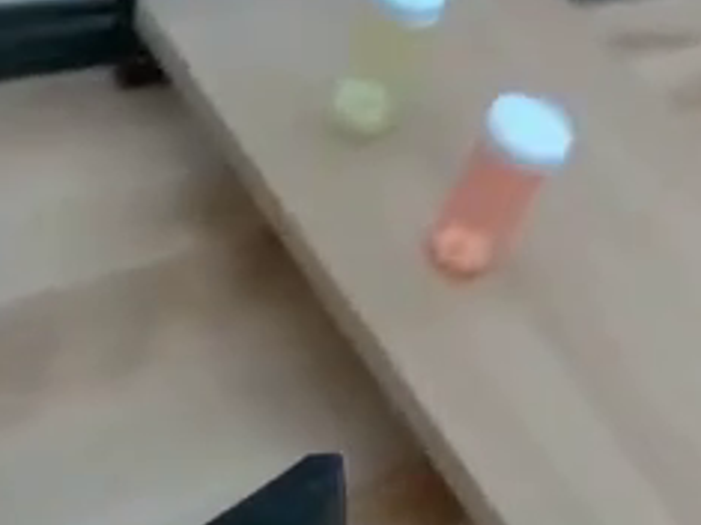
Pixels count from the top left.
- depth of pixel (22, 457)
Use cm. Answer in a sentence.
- I'd estimate 29.6 cm.
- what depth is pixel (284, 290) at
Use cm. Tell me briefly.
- Estimated at 36.0 cm.
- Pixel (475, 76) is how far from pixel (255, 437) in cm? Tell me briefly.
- About 17.2 cm.
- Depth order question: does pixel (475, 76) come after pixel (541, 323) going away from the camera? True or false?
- True.
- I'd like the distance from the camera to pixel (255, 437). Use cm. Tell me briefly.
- 32.0 cm.
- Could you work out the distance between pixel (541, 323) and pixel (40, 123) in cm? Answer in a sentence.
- I'd say 20.0 cm.
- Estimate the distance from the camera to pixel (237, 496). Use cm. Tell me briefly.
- 30.6 cm, roughly.
